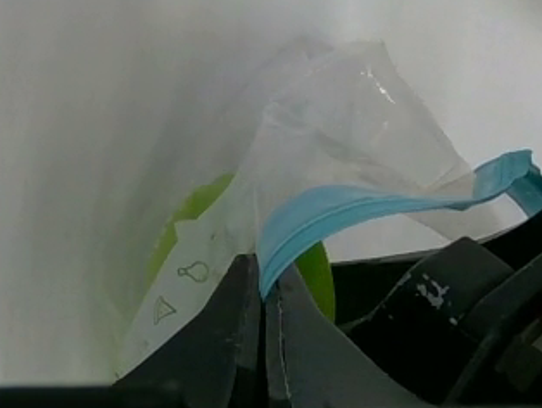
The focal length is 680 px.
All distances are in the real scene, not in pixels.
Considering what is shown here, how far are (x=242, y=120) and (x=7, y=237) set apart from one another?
0.319 ft

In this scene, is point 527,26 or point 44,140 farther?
point 527,26

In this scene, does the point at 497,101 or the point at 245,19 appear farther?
the point at 497,101

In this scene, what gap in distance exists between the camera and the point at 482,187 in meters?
0.183

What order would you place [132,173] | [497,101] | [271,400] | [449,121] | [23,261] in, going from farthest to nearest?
[497,101] → [449,121] → [132,173] → [23,261] → [271,400]

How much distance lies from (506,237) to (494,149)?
0.201m

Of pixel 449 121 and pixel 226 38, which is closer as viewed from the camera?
pixel 226 38

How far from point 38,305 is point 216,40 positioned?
0.111 metres

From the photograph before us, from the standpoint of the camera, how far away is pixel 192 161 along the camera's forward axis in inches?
9.52

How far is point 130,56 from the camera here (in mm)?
223

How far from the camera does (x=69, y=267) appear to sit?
0.213 metres

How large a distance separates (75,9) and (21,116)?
38mm

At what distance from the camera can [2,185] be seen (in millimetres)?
197

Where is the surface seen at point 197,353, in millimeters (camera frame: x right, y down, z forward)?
(-10, 20, 91)

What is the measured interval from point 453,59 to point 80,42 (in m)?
0.203

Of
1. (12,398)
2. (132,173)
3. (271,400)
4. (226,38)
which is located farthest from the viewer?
(226,38)

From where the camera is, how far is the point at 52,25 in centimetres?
20.4

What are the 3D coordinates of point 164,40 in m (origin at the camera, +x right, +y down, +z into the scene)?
(-0.037, -0.056, 0.231)

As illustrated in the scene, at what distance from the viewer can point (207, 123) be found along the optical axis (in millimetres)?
245

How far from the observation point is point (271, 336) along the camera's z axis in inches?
3.88

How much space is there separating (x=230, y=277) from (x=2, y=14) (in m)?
0.119

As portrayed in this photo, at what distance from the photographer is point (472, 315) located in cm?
11.3

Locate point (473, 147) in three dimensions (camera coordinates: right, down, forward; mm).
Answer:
(108, -30, 360)
